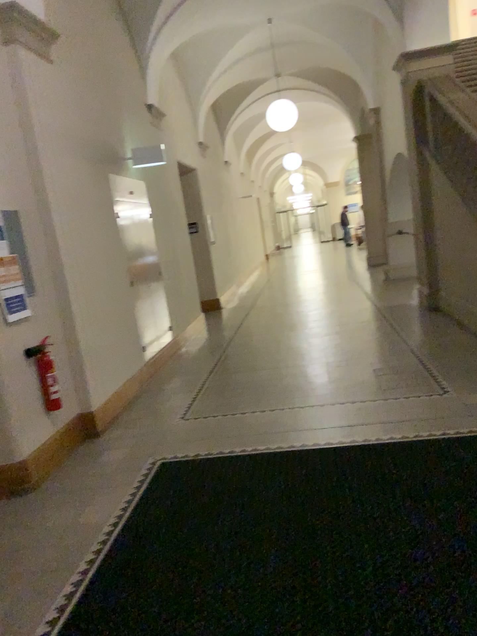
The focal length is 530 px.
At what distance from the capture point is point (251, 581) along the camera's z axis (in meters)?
2.20

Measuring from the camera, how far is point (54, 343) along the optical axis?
13.2 feet

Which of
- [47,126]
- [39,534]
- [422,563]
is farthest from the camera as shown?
[47,126]

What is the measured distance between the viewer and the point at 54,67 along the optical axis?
14.2 ft

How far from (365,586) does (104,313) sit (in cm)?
342

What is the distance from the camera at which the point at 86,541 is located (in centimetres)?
266

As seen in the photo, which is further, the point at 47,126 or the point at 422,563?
the point at 47,126

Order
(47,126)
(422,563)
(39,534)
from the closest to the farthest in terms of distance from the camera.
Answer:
(422,563) → (39,534) → (47,126)

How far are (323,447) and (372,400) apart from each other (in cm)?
87

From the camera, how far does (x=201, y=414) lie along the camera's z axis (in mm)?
4309

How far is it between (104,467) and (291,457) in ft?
4.15

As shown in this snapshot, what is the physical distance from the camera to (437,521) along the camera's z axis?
2414 mm

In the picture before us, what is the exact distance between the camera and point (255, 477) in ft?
10.2

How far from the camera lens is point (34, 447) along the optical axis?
3.61 m

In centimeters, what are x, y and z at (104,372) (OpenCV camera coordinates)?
(-118, 54, 465)

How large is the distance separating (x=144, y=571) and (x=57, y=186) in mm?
3011

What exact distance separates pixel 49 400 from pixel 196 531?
64.2 inches

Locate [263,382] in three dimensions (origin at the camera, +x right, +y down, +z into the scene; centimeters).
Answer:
(24, 67, 491)

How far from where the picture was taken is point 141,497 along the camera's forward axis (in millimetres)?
3057

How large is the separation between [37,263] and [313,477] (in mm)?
2484

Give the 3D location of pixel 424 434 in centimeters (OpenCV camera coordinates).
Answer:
(118, 78, 333)

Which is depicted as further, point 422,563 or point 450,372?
point 450,372

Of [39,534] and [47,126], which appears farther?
[47,126]
